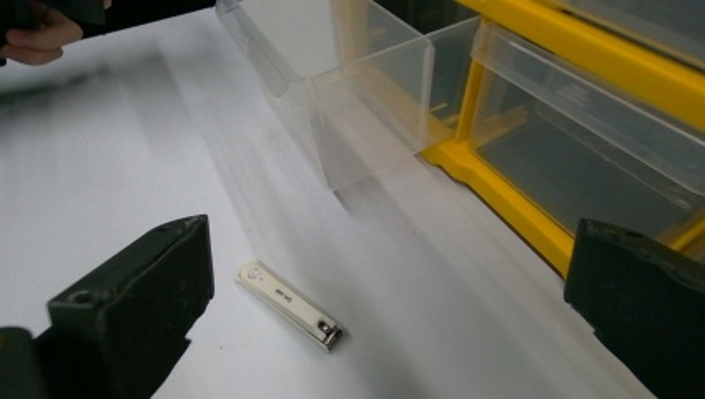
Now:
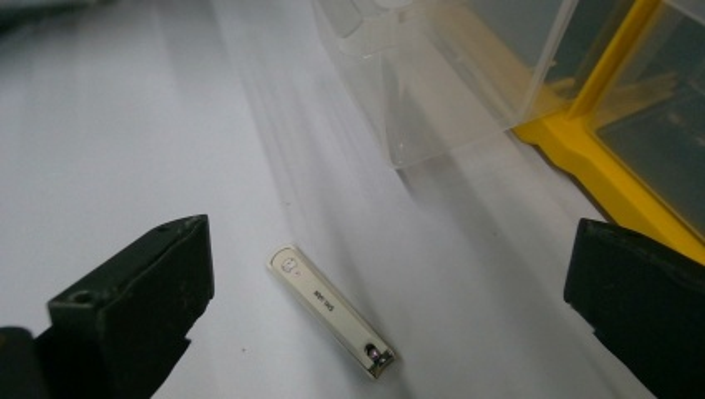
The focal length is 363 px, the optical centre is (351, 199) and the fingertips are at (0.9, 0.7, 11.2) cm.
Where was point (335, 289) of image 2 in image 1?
[292, 286]
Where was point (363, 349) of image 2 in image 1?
[316, 326]
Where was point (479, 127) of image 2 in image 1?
[393, 152]
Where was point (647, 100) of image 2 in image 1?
[510, 125]
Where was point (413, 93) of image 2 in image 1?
[340, 132]
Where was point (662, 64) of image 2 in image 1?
[513, 98]
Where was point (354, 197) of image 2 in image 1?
[304, 219]
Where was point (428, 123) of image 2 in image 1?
[350, 152]
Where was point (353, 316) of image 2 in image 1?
[307, 303]
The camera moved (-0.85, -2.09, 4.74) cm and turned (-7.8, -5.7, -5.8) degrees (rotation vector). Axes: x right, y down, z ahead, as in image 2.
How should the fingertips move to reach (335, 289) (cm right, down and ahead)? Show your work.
Same point in image 1: (292, 286)
Lens distortion: small
With the camera's turn undone = (292, 286) rotated by (7.8, 5.7, 5.8) degrees = (324, 230)
Parallax in y = 230 - 289 = -59 px
Pixels from centre = 230 - 199 = 31 px
Depth = (focal length × move down - pixels from centre × move ahead) / parallax = (363 × (-2.09) - 31 × 4.74) / (-59) = (-758.67 - 146.94) / (-59) = -905.61 / (-59) = 15.3 cm
Right of the camera = (x - centre x) × depth / focal length = (335 - 351) × 15.3 / 363 = -0.7 cm
Down from the camera = (y - centre y) × depth / focal length = (289 - 199) × 15.3 / 363 = 3.8 cm
From the fingertips = (right, down, depth) - fingertips = (-0.7, 3.8, 15.3) - (0.9, 0.7, 11.2) = (-1.6, 3.1, 4.1) cm
Is that point where the fingertips would close? no
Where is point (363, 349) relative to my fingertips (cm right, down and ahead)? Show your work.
Same point in image 1: (316, 326)
Lens distortion: small
With the camera's turn undone = (316, 326) rotated by (7.8, 5.7, 5.8) degrees = (343, 270)
Parallax in y = 270 - 349 = -79 px
Pixels from centre = 270 - 199 = 71 px
Depth = (focal length × move down - pixels from centre × move ahead) / parallax = (363 × (-2.09) - 71 × 4.74) / (-79) = (-758.67 - 336.54) / (-79) = -1095.21 / (-79) = 13.9 cm
Right of the camera = (x - centre x) × depth / focal length = (363 - 351) × 13.9 / 363 = 0.5 cm
Down from the camera = (y - centre y) × depth / focal length = (349 - 199) × 13.9 / 363 = 5.7 cm
From the fingertips = (right, down, depth) - fingertips = (0.5, 5.7, 13.9) - (0.9, 0.7, 11.2) = (-0.4, 5.0, 2.7) cm
Is that point where the fingertips would close? no
